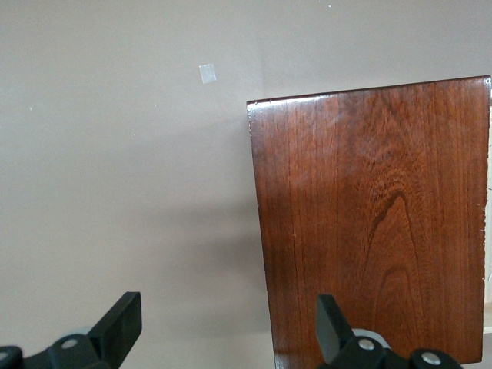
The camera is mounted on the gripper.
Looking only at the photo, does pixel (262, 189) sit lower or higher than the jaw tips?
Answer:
In the photo, pixel (262, 189) appears higher than the jaw tips.
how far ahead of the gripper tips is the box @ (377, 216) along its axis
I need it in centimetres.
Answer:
17.1 centimetres more.
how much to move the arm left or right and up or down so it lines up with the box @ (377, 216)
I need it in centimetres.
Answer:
You'd go 15.5 centimetres to the right and 1.5 centimetres up.
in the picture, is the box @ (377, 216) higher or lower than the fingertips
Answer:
The box @ (377, 216) is higher in the picture.
